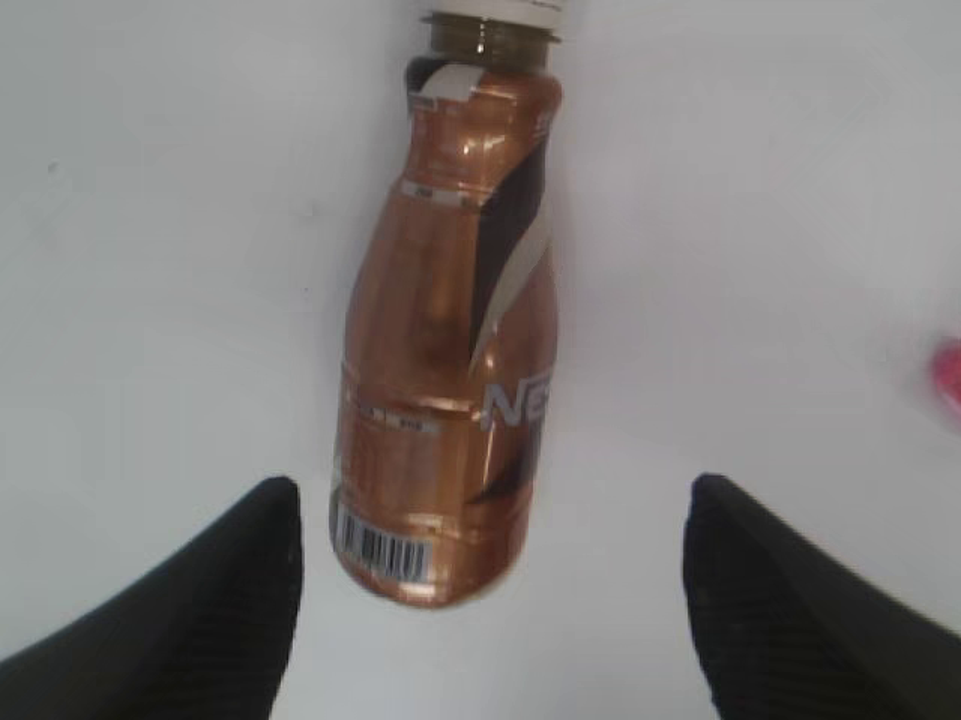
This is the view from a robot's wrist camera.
With respect to the gripper tips, the lateral displacement of the bottle is 10 mm to the left.
The forward distance from the fingertips along the gripper's axis to the bottle is 61 mm.
Judging by the wrist camera, the tool tip reaches alignment with the bottle by moving up.
